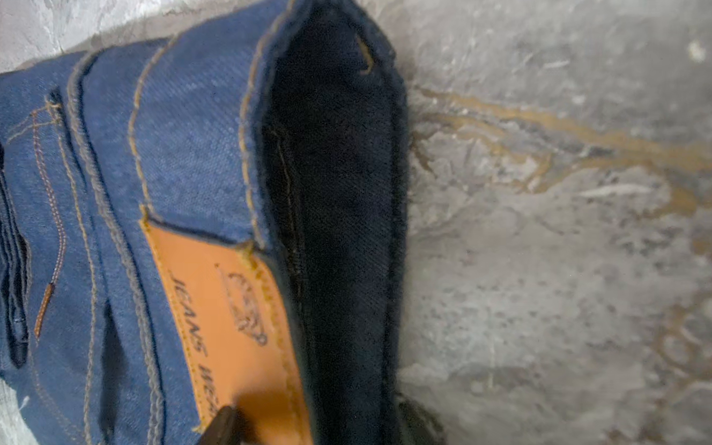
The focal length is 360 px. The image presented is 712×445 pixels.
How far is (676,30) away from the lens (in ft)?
0.231

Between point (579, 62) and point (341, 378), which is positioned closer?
point (579, 62)

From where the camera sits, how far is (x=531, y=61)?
0.267 ft

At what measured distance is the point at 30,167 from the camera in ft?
0.571

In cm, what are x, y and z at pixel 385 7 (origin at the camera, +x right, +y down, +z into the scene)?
(0.7, -5.4, 9.8)

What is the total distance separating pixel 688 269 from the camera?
7.1 cm

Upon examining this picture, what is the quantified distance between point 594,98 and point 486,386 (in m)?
0.062

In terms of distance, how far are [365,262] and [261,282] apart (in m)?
0.033

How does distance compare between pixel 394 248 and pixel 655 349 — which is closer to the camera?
pixel 655 349

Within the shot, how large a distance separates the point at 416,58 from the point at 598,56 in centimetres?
3.8

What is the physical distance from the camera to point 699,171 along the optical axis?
0.070 m

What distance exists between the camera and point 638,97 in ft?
0.240

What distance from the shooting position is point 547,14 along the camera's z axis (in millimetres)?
80

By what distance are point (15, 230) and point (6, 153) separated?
5.3cm

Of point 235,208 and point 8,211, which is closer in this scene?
point 235,208

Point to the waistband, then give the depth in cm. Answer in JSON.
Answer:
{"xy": [202, 138], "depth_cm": 7.1}

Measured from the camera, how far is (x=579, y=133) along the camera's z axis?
7.8 centimetres

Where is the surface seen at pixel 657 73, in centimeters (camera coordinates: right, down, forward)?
(5.4, -2.5, 7.2)
